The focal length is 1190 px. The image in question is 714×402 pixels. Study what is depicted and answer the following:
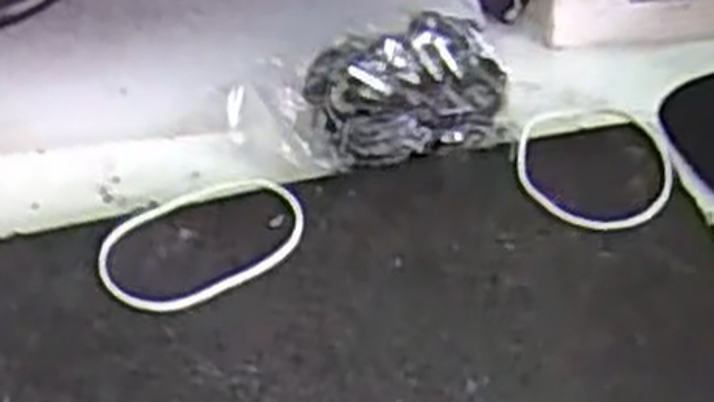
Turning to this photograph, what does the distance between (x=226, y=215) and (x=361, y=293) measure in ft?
0.189

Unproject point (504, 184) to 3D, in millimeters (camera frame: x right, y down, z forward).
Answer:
(47, -5, 381)

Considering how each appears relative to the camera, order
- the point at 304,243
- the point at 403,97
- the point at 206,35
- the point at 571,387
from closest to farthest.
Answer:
the point at 571,387
the point at 304,243
the point at 403,97
the point at 206,35

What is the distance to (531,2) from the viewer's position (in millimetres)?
462

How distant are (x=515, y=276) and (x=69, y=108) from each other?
17.6 cm

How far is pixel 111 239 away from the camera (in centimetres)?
36.4

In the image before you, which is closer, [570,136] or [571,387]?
[571,387]

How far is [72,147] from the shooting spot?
42.1cm

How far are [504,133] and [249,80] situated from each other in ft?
0.301

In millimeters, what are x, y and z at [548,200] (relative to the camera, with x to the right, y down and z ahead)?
(59, 0, 366)

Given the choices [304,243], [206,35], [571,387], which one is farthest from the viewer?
[206,35]

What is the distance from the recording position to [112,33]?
0.445 meters

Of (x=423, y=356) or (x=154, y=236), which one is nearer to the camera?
(x=423, y=356)

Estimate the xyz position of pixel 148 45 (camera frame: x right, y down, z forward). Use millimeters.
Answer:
(-76, -57, 437)

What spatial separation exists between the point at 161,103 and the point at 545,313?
6.50 inches

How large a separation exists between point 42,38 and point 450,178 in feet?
0.538

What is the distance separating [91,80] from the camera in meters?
0.428

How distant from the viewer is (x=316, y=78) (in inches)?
16.00

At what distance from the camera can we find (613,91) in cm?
43.4

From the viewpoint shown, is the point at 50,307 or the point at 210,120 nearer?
the point at 50,307

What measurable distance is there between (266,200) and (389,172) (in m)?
0.041

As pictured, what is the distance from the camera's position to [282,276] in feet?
1.148

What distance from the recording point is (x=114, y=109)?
1.383 feet
